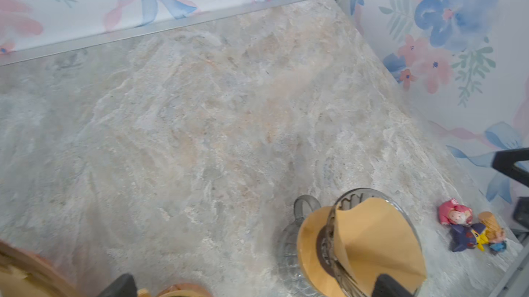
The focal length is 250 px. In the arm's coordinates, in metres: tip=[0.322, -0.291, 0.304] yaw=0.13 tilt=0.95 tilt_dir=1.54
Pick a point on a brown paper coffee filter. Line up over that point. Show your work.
Brown paper coffee filter: pixel (377, 246)
Spot straight below the gripper: (209, 282)
Gap right in the picture ≈ 0.174 m
Gap up in the picture ≈ 0.033 m
Picture right, in the arm's axes = (cos(yaw), sin(yaw)) = (cos(0.13), sin(0.13)) = (0.992, 0.130)
Picture up, in the arm's axes = (-sin(yaw), cos(yaw)) = (-0.130, 0.992)
Move = gap right * picture right + gap up * picture up = 0.174 * (0.992, 0.130) + 0.033 * (-0.130, 0.992) = (0.168, 0.055) m
Goal = tip + move = (0.322, -0.291) + (0.168, 0.055) = (0.490, -0.236) m
Length of the move = sqrt(0.168^2 + 0.055^2) = 0.177 m
Lined up already (within 0.02 m)? 0.177 >= 0.02, so no
